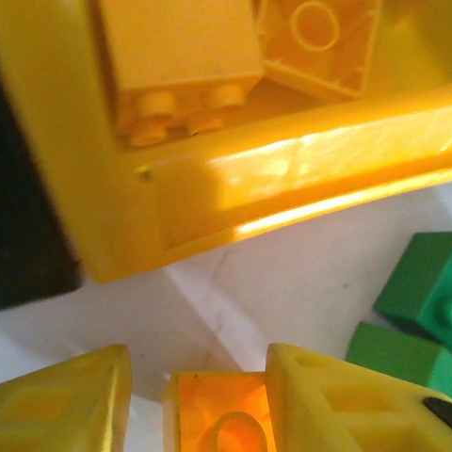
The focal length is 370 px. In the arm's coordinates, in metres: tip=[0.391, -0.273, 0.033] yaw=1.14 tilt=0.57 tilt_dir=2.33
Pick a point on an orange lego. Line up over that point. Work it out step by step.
Orange lego: pixel (219, 414)
Going straight down, the gripper lands at: (197, 363)
Error right in the picture: about 0.004 m
Error up in the picture: about -0.010 m
Picture right, in the arm's axes = (cos(yaw), sin(yaw)) = (cos(1.14), sin(1.14)) = (0.418, 0.909)
Picture up, in the arm's axes = (-sin(yaw), cos(yaw)) = (-0.909, 0.418)
Move = error right * picture right + error up * picture up = 0.004 * (0.418, 0.909) + (-0.010) * (-0.909, 0.418) = (0.011, -0.001) m
Goal = tip + move = (0.391, -0.273) + (0.011, -0.001) = (0.402, -0.274) m
Distance to move = sqrt(0.011^2 + (-0.001)^2) = 0.011 m
Already lined up (within 0.02 m)? 0.011 < 0.02, so yes
